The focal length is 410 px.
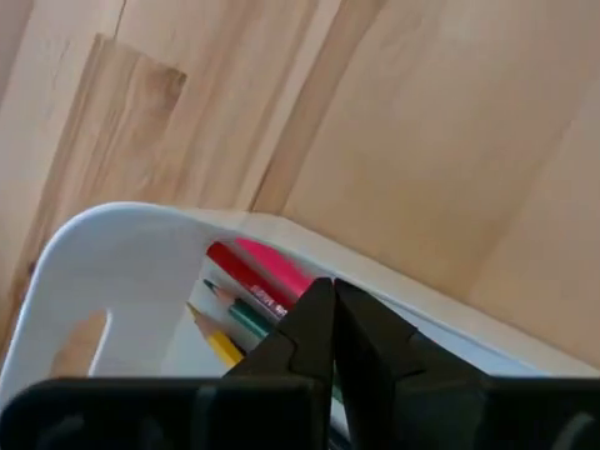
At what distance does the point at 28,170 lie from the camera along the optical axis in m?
0.177

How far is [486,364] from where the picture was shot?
14.9 cm

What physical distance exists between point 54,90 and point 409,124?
0.484 ft

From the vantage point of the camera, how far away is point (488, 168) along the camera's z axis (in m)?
0.146

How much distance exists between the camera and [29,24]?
0.558ft

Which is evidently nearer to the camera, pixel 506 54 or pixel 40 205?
pixel 506 54

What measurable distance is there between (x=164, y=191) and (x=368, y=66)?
3.72 inches

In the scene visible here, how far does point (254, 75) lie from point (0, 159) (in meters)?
0.121

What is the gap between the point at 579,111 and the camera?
13.9 centimetres

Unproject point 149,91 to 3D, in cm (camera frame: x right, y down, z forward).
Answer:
(-6.1, -5.4, 16.4)

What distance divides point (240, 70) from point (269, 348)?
4.81 inches

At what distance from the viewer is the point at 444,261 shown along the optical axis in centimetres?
15.2

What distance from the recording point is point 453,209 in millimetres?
149

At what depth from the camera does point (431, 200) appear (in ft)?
0.493

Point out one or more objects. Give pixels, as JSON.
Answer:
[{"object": "white bin", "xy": [100, 251]}]

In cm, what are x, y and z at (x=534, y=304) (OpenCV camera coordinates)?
(8.6, 2.9, 14.8)
